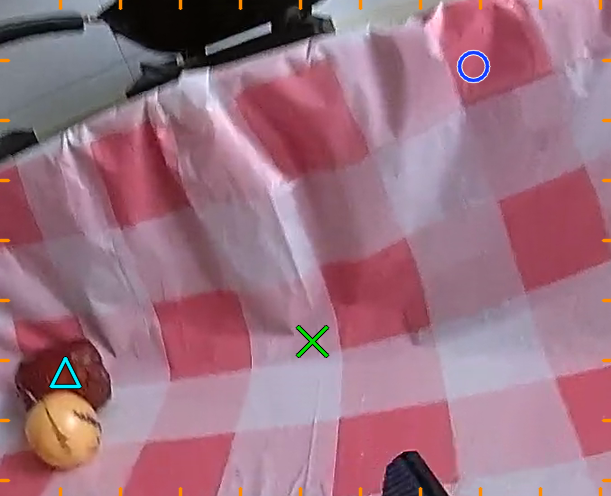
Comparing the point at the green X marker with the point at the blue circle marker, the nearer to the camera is the point at the blue circle marker.
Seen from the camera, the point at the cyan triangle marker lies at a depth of 30.7 cm.
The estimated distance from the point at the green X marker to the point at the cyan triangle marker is 15.2 cm.
